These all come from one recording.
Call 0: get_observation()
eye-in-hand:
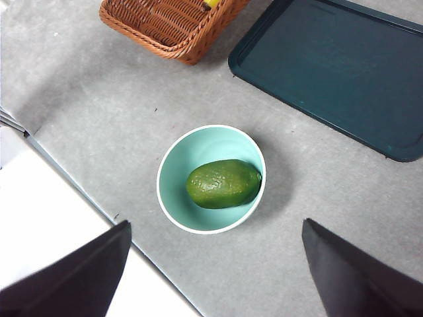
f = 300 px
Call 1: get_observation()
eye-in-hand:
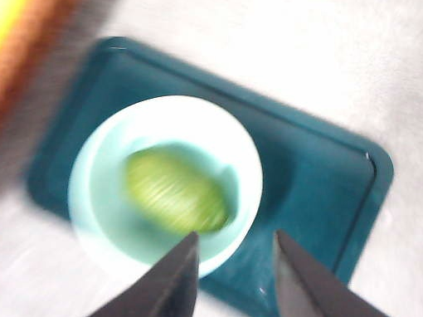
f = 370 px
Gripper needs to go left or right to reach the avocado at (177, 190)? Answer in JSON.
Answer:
{"estimate": "left"}
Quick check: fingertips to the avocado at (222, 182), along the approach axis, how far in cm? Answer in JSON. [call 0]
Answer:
{"estimate_cm": 17.6}
